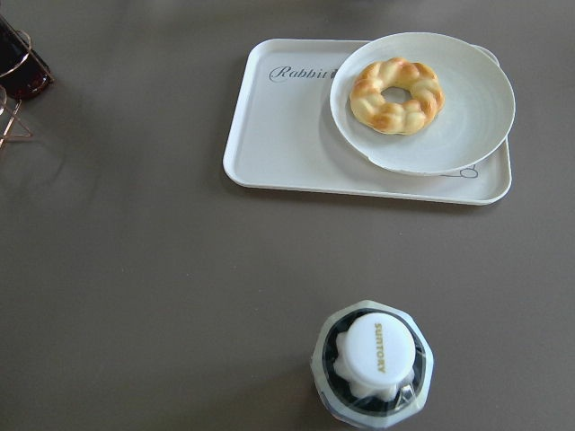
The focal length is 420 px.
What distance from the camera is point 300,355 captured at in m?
0.379

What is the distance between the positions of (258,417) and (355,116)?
1.087ft

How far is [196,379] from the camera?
1.239 feet

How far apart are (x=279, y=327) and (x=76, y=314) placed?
205 mm

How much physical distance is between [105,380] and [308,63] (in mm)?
427

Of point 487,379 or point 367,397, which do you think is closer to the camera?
point 367,397

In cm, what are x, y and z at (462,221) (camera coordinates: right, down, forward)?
(17.6, 0.7, 42.2)

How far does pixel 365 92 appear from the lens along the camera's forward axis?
18.42 inches

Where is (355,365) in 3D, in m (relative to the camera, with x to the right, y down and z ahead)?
(0.029, 0.065, 0.179)

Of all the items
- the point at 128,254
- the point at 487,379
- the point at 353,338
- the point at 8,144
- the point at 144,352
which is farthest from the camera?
the point at 8,144

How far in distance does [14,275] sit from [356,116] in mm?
409

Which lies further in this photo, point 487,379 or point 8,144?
point 8,144

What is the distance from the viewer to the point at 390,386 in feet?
0.580

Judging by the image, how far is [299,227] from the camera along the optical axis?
0.435 metres

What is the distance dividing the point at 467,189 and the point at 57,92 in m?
0.527

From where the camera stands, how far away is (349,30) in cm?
55.5

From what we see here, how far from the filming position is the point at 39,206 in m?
0.475

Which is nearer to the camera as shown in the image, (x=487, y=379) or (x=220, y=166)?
(x=487, y=379)

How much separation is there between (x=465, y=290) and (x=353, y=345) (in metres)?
0.251

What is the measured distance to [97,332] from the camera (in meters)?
0.405

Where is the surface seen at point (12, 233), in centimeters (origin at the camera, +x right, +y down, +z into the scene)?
(-30.9, 2.1, 46.3)

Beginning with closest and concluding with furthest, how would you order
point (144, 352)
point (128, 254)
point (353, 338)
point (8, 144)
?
point (353, 338) → point (144, 352) → point (128, 254) → point (8, 144)

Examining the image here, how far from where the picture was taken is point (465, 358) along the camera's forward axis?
1.197 ft
